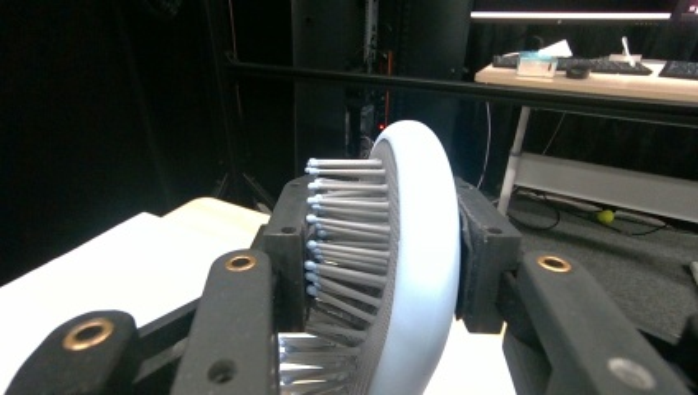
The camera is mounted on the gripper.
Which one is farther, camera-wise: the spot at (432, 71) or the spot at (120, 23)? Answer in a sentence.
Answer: From the camera's viewpoint, the farther of the spot at (432, 71) and the spot at (120, 23) is the spot at (432, 71).
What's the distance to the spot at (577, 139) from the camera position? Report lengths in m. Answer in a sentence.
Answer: The camera depth at the spot at (577, 139) is 1.54 m.
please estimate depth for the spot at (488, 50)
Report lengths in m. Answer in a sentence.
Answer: The distance from the camera to the spot at (488, 50) is 1.60 m.
